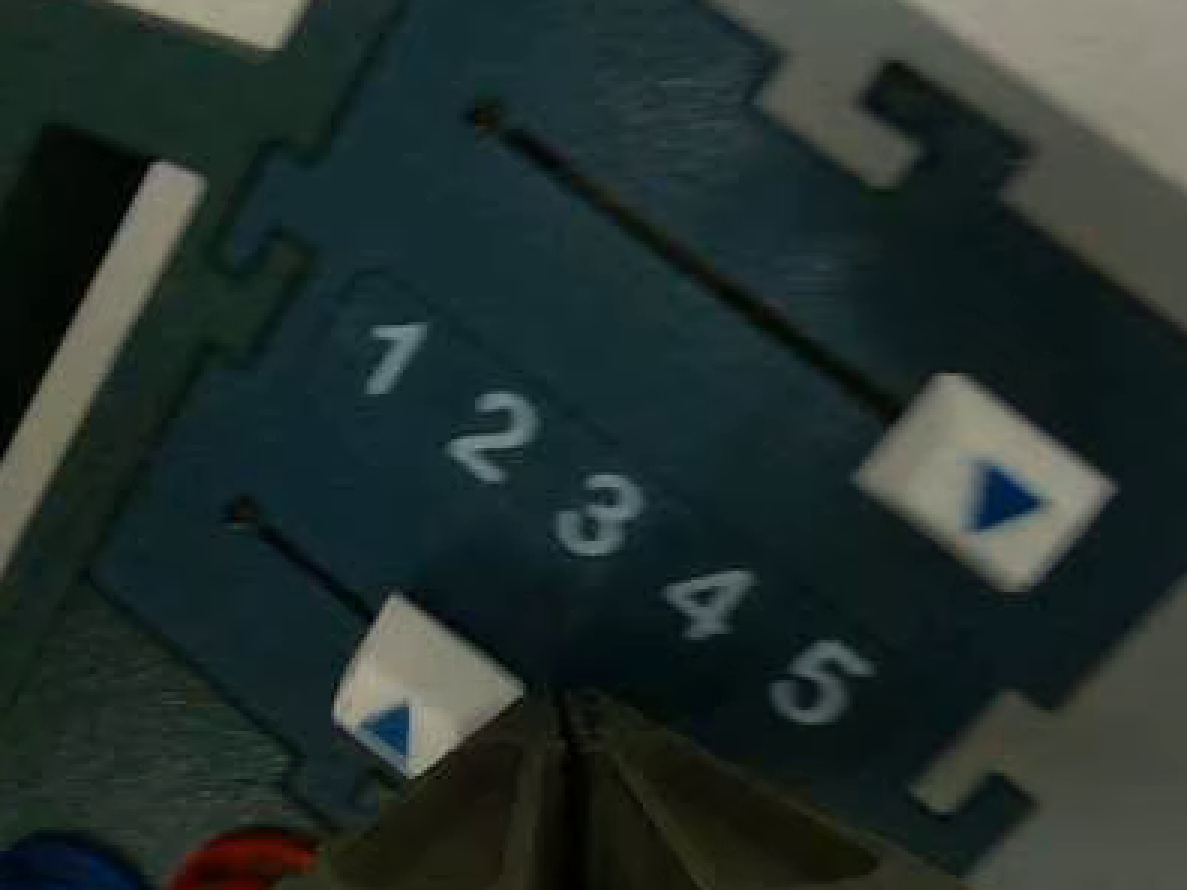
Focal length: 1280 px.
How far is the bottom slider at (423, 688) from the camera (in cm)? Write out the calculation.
Physical size ≈ 1.7 cm
Edges: (375, 757), (459, 639)
Size in pixels = √((459 − 375)² + (757 − 639)²) = 145 px
Depth = focal length × physical size ÷ size in pixels = 1280 × 1.7 ÷ 145 = 15.0 cm
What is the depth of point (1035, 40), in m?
0.196
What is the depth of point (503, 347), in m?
0.142
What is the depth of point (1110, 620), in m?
0.129
